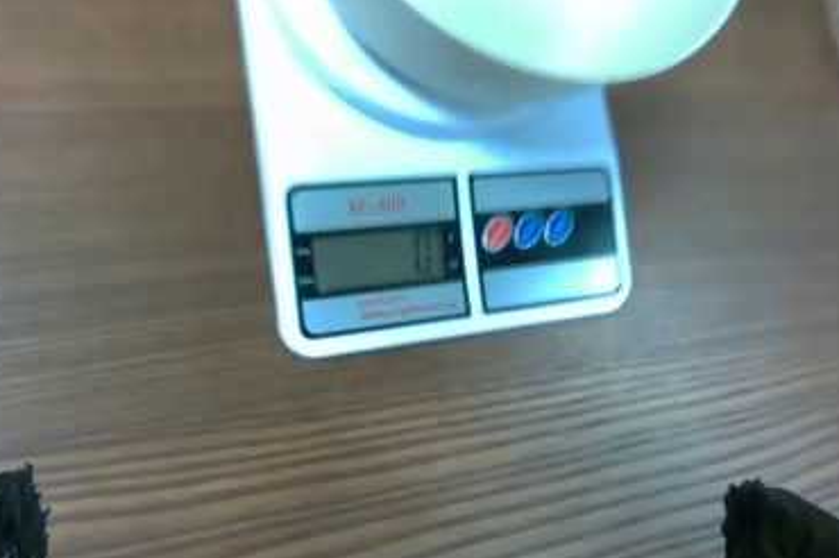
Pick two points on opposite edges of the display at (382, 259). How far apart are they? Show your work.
Physical size: about 5.1 cm
Edges: (313, 266), (444, 253)
Apparent size = sqrt((444 - 313)^2 + (266 - 253)^2) = 132 px
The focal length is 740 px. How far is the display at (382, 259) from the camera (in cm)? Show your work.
Depth = focal length * physical size / apparent size = 740 * 5.1 / 132 = 28.6 cm
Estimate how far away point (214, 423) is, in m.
0.261
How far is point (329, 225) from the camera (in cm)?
26.7
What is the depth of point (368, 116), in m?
0.275
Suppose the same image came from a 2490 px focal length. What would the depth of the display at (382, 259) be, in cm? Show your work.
Depth = focal length * physical size / apparent size = 2490 * 5.1 / 132 = 96.2 cm
